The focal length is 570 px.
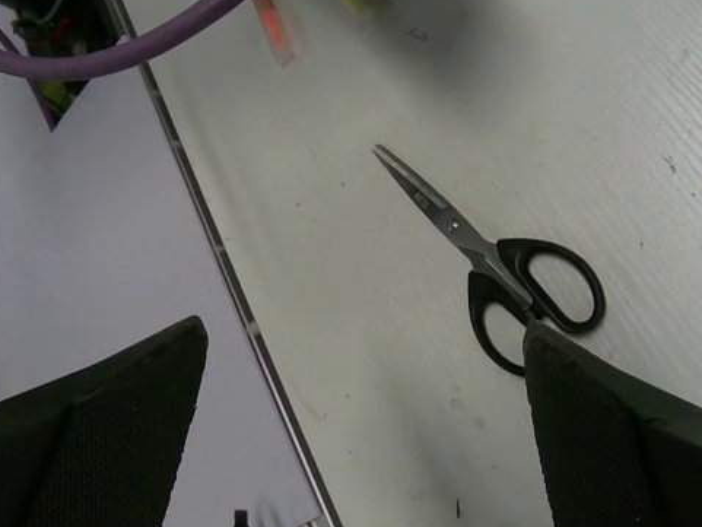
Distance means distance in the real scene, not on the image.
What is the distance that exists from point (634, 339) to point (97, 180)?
0.430m

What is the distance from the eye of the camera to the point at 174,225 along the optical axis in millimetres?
428

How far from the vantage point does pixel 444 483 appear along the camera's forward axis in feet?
0.958

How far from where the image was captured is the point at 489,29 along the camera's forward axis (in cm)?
29.8

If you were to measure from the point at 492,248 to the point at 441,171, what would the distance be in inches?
2.10

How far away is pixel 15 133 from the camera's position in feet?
1.893

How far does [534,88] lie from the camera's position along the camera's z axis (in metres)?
0.281

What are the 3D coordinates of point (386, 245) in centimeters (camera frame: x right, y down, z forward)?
(2.0, -1.0, 32.4)

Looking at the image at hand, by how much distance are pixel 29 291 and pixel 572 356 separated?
54.3 centimetres

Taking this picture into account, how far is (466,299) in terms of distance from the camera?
11.54 inches

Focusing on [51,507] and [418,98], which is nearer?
[51,507]

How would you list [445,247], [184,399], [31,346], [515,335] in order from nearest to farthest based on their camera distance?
[184,399] → [515,335] → [445,247] → [31,346]

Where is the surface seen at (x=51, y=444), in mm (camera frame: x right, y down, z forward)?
(-43, 26, 84)

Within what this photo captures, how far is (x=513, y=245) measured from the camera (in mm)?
277

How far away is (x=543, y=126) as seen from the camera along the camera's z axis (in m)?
0.277

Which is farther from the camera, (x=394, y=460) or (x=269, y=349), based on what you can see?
(x=269, y=349)

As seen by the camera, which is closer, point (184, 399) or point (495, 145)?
point (184, 399)

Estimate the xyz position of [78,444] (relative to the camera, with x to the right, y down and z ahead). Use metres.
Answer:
(-0.043, 0.028, 0.091)

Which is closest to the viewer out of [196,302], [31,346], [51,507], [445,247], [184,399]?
[51,507]

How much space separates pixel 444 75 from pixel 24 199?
439mm

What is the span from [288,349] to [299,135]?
0.445 feet

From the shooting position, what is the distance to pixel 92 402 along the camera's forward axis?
0.315 feet

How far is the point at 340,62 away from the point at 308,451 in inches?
9.35
